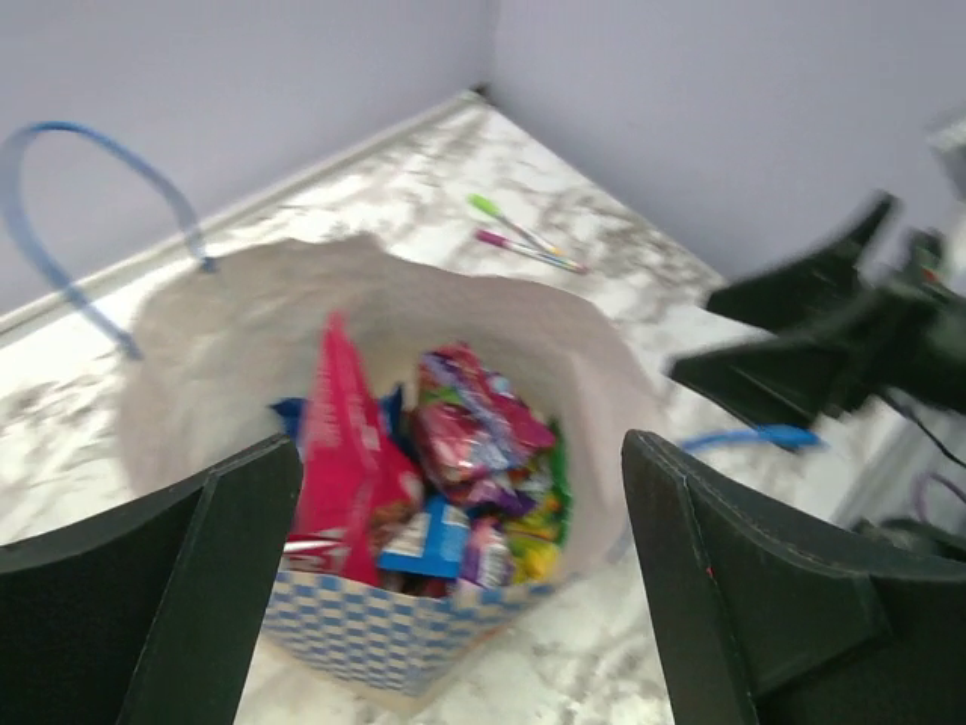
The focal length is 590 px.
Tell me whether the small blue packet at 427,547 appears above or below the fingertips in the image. below
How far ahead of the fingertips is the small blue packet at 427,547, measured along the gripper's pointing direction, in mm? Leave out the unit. 90
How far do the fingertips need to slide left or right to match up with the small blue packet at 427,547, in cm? left 3.5
